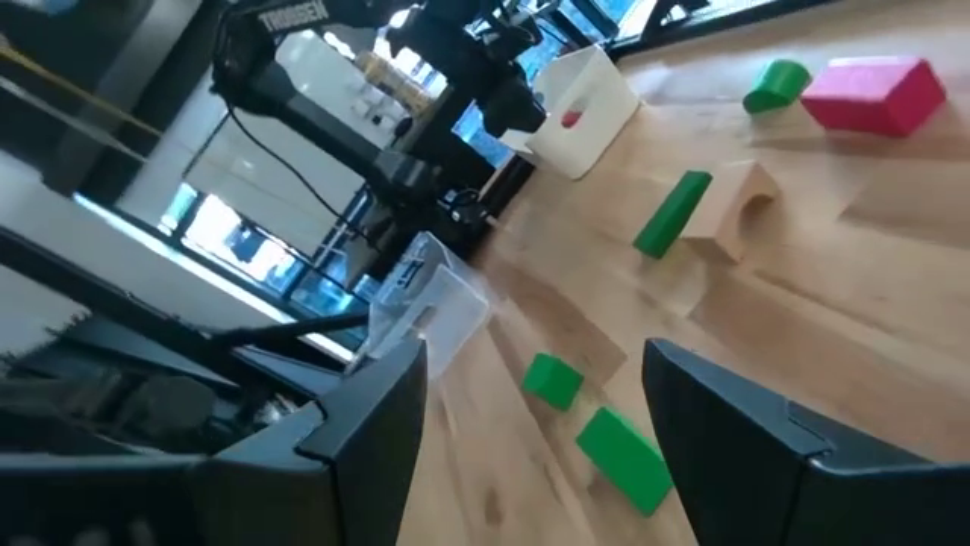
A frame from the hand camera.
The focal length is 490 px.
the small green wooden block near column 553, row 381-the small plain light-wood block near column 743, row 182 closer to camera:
The small plain light-wood block
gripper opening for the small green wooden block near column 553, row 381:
4 centimetres
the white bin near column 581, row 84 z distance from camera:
55 centimetres
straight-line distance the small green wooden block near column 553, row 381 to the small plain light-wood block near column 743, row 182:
19 centimetres
